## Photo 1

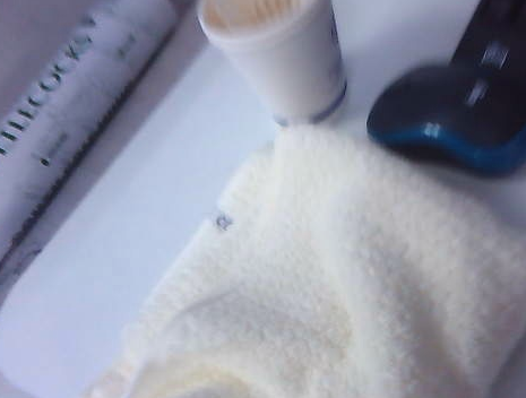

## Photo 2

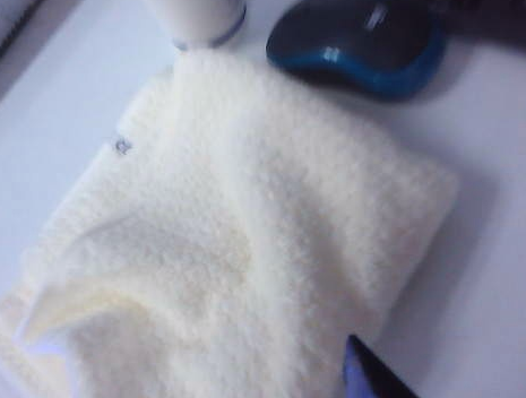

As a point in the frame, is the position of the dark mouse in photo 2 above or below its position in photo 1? above
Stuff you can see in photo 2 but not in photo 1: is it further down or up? down
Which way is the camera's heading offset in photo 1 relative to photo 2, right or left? left
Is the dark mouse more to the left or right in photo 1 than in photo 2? right
